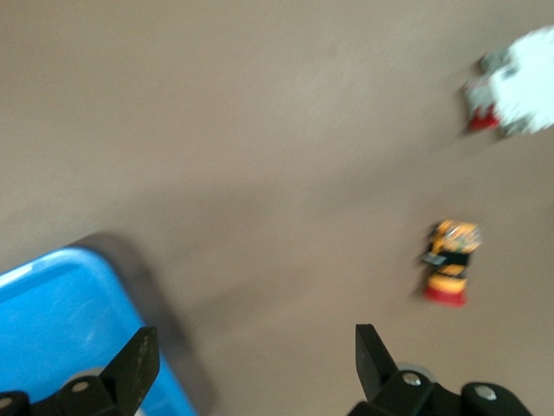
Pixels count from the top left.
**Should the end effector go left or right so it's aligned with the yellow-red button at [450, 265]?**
Right

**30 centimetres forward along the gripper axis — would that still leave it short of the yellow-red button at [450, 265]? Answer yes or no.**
No

